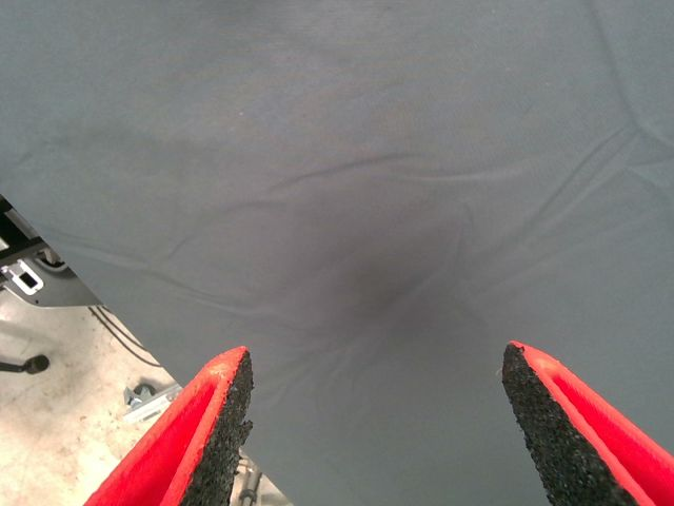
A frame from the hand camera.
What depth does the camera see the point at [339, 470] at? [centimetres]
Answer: 42.4
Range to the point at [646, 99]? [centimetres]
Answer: 27.9
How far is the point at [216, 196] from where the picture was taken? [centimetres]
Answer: 31.1
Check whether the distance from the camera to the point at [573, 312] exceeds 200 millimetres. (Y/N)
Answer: Y
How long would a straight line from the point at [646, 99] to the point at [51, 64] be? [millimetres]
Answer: 412
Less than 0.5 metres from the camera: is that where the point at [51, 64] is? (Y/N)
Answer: Y
